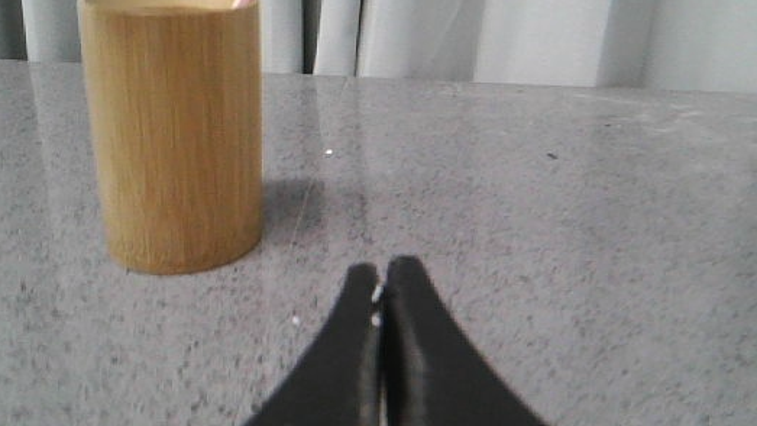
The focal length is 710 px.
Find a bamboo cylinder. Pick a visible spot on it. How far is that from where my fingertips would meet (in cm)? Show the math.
Where the fingertips would meet: at (401, 315), depth ≈ 11.7 cm
Bamboo cylinder: at (171, 55), depth ≈ 31.2 cm
Ahead = object depth - fingertip depth = 31.2 - 11.7 = 19.5 cm
Right of the fingertips ≈ -9.5 cm
Down from the fingertips ≈ -6.0 cm
Straight-line distance = √(ahead² + right² + down²) = √(19.5² + (-9.5)² + (-6.0)²) = 22.5 cm
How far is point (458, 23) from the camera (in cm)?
71.8
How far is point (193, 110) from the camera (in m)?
0.323
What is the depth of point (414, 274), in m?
0.107
